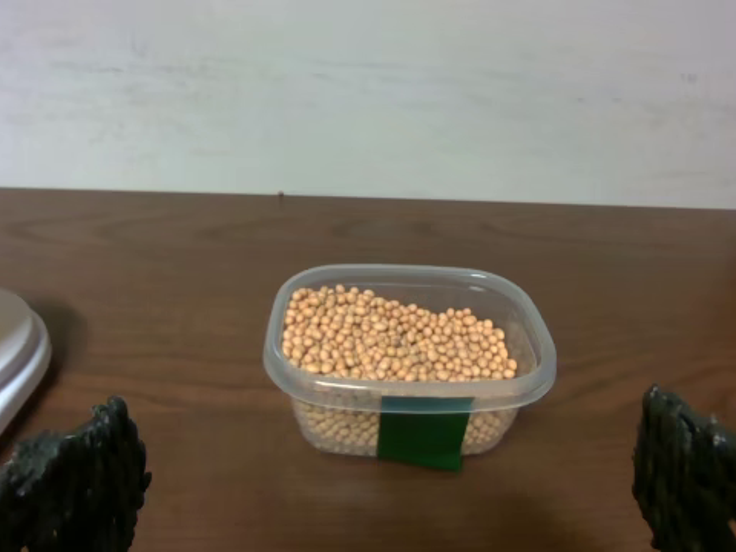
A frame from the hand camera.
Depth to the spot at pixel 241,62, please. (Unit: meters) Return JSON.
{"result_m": 0.532}
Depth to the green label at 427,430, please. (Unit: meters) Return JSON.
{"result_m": 0.264}
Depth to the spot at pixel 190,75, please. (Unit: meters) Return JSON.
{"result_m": 0.536}
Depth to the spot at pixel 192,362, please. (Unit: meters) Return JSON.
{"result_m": 0.353}
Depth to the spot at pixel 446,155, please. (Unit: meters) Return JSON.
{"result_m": 0.595}
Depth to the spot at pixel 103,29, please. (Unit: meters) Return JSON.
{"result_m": 0.509}
